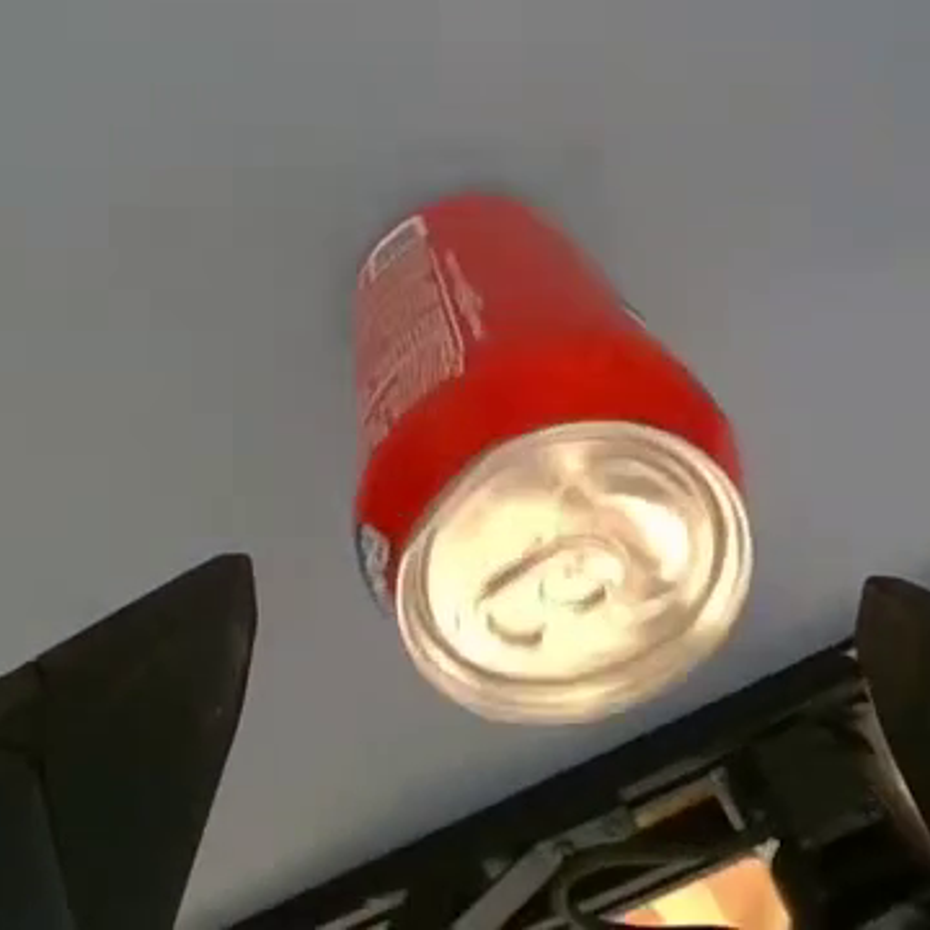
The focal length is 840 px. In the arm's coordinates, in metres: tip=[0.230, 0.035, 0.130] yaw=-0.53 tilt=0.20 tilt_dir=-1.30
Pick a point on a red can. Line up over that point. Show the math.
Red can: pixel (533, 559)
Where the gripper would land: (552, 570)
Offset right in the picture ≈ -0.003 m
Offset up in the picture ≈ 0.002 m
Picture right, in the arm's axes = (cos(yaw), sin(yaw)) = (cos(-0.53), sin(-0.53)) = (0.863, -0.506)
Picture up, in the arm's axes = (-sin(yaw), cos(yaw)) = (0.506, 0.863)
Move = offset right × picture right + offset up × picture up = -0.003 × (0.863, -0.506) + 0.002 × (0.506, 0.863) = (-0.002, 0.003) m
Goal = tip + move = (0.230, 0.035) + (-0.002, 0.003) = (0.228, 0.038) m
Distance to move = √((-0.002)² + 0.003²) = 0.004 m
Lined up already (within 0.02 m)? 0.004 < 0.02, so yes
